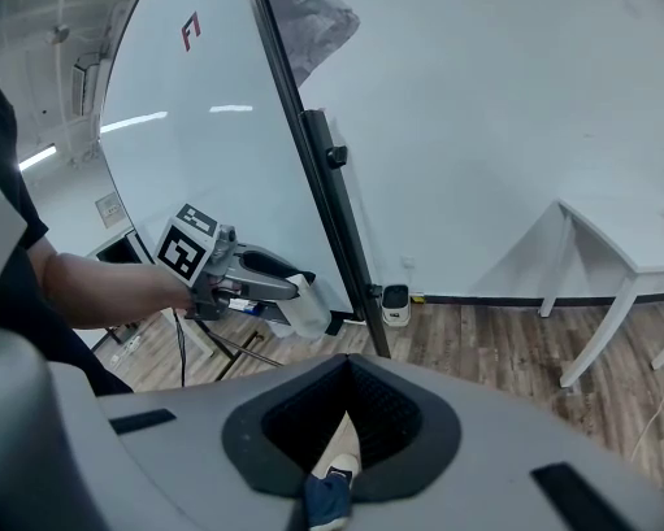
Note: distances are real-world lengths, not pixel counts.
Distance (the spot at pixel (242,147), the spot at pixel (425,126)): 91 cm
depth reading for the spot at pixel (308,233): 29 cm
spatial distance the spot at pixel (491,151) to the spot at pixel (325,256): 100 cm
